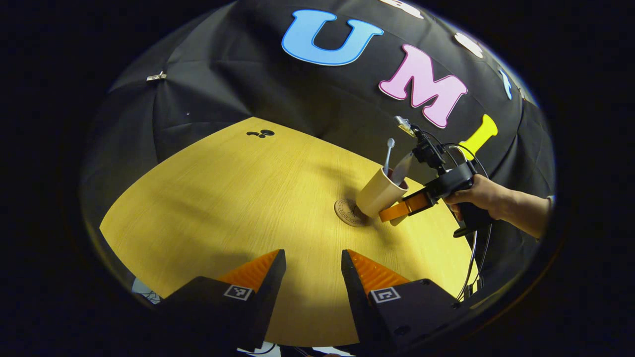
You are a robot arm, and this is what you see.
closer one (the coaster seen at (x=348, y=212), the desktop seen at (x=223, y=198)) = desktop
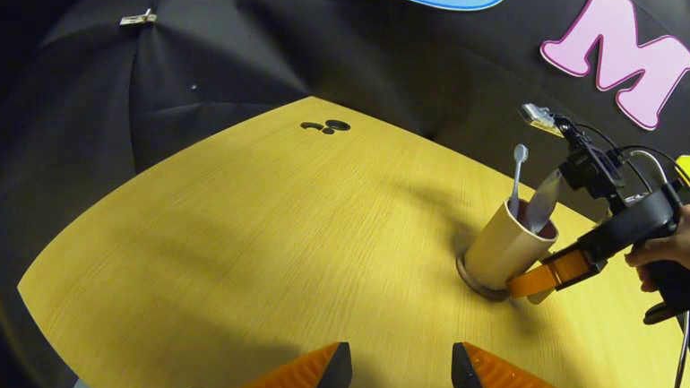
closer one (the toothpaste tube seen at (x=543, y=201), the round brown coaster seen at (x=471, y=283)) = toothpaste tube
